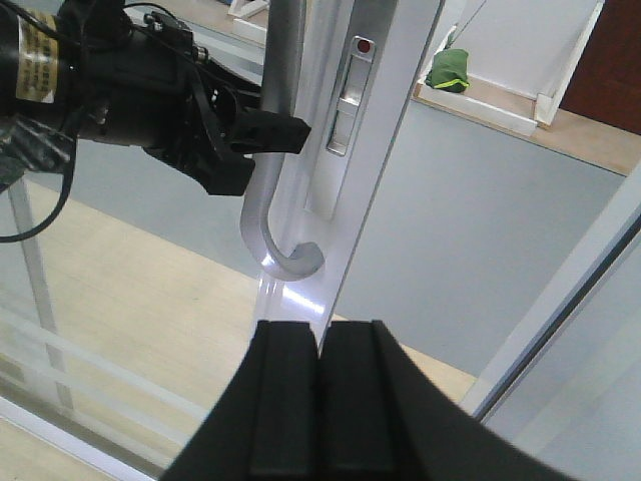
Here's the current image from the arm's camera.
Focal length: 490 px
(1) Find the distance between the surface at (132, 140) and the surface at (53, 111). Give it in mm.
Solution: I get 40 millimeters.
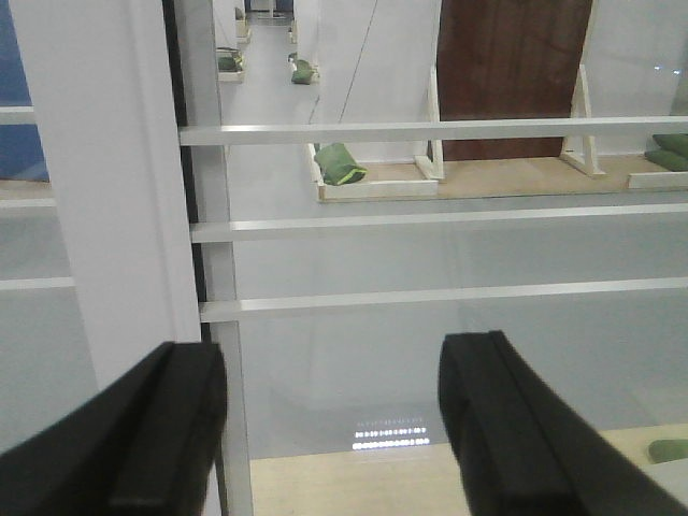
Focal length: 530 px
(2) Find the distance between the surface at (613, 495) and the surface at (104, 444). Give it in mm.
Solution: I get 71 millimeters.
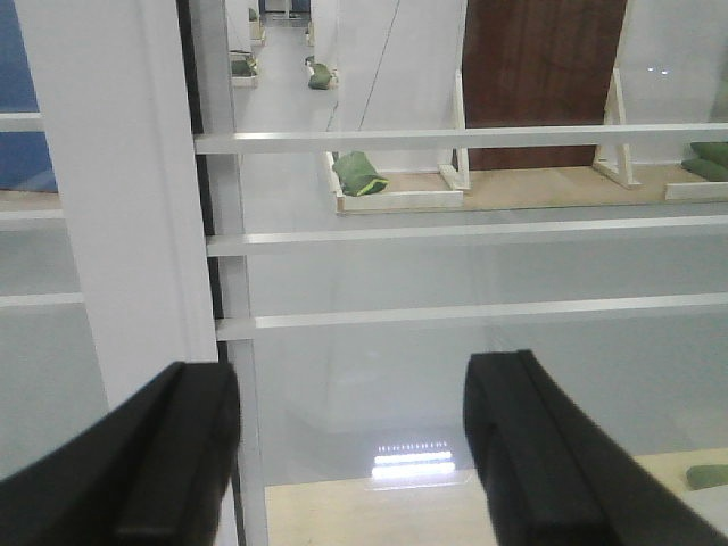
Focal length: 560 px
(3) Find the distance between the surface at (703, 297) and the surface at (594, 495). Give it in mm.
Solution: I get 421 millimeters.
